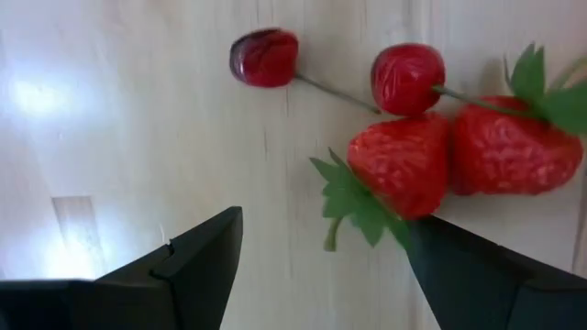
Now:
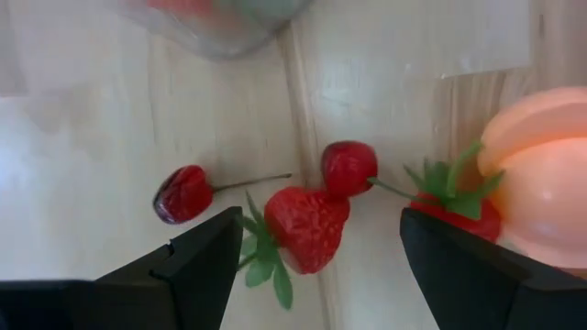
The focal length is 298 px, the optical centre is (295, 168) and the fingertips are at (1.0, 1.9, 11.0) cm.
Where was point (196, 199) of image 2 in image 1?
[279, 71]
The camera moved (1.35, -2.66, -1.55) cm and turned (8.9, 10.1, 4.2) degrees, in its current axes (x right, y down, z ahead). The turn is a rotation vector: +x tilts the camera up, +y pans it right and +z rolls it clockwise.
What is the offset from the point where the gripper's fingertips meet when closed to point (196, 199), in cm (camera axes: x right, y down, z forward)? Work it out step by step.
In image 1: (279, 71)
Lens distortion: small
Without the rotation = (279, 71) rotated by (-8.9, -10.1, -4.2) degrees = (221, 122)
Parallax in y = 122 - 199 = -77 px
Pixels from centre = 122 - 168 = -46 px
Depth = (focal length × move down - pixels from centre × move ahead) / parallax = (298 × (-2.66) - (-46) × (-1.55)) / (-77) = (-792.68 - 71.3) / (-77) = -863.98 / (-77) = 11.2 cm
Right of the camera = (x - centre x) × depth / focal length = (196 - 295) × 11.2 / 298 = -3.7 cm
Down from the camera = (y - centre y) × depth / focal length = (199 - 168) × 11.2 / 298 = 1.2 cm
From the fingertips = (right, down, depth) - fingertips = (-3.7, 1.2, 11.2) - (1.0, 1.9, 11.0) = (-4.7, -0.7, 0.2) cm
Would the fingertips close on that exact spot? maybe
